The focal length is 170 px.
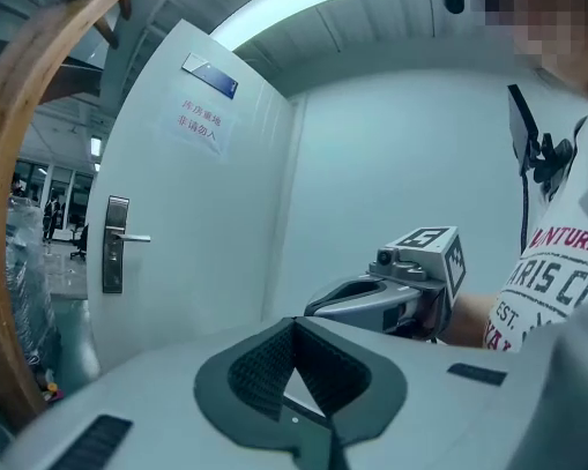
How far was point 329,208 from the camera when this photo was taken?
2.622 ft

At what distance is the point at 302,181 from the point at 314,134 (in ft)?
0.912

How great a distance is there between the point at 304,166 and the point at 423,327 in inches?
33.85

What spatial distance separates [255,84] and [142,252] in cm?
82.2

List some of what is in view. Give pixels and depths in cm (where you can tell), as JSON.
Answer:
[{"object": "lock plate", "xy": [114, 243]}, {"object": "small paper sign", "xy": [199, 124], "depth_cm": 51.8}]

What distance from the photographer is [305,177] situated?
867mm

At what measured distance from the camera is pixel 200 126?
0.523m

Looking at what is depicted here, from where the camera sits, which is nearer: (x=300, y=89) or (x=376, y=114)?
(x=376, y=114)

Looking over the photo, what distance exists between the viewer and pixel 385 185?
690 mm

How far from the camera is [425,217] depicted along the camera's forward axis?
594 mm

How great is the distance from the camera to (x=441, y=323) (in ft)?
0.475

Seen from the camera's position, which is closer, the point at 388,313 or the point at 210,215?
the point at 388,313

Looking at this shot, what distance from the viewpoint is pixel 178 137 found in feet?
1.573

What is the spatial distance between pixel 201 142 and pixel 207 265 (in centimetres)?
45.5

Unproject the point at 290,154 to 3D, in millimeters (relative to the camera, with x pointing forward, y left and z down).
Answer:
(878, 18, -432)

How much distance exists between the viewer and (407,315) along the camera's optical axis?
153 mm

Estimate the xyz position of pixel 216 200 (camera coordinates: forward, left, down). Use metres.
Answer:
(0.626, 0.296, -0.133)

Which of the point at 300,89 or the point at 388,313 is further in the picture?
the point at 300,89
